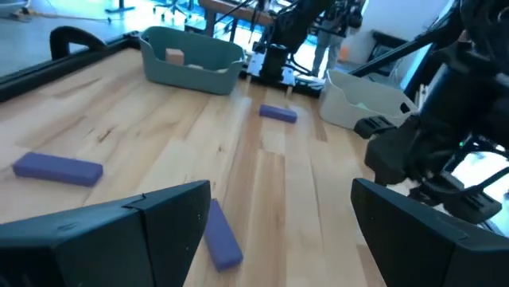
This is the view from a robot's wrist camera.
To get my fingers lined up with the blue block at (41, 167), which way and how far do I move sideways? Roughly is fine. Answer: 23 centimetres to the left
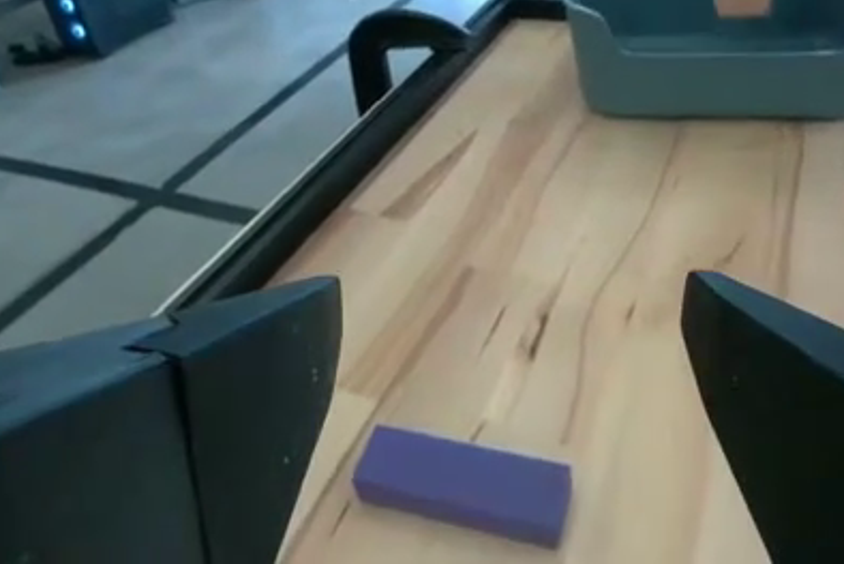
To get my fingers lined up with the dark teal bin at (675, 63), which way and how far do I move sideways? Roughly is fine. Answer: 13 centimetres to the right
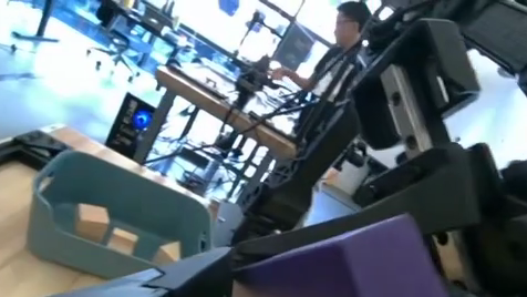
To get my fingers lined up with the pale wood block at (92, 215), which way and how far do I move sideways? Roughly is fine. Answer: 20 centimetres to the left
